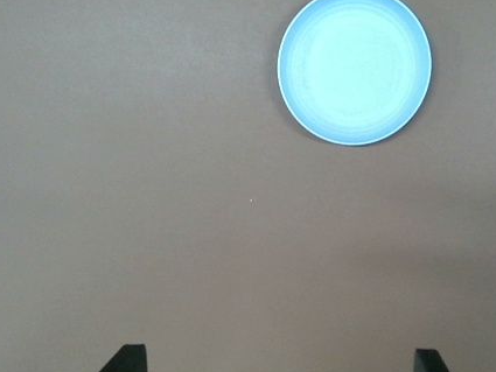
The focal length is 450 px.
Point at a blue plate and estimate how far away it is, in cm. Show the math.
Pixel: (356, 60)
Edge pixels: (278, 66), (431, 66)
Apparent size = 431 - 278 = 153 px
Physical size ≈ 19.9 cm
Distance from the camera = focal length * physical size / apparent size = 450 * 19.9 / 153 = 58.5 cm
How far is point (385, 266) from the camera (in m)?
0.66
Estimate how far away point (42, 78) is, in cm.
62.7
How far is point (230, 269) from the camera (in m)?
0.67
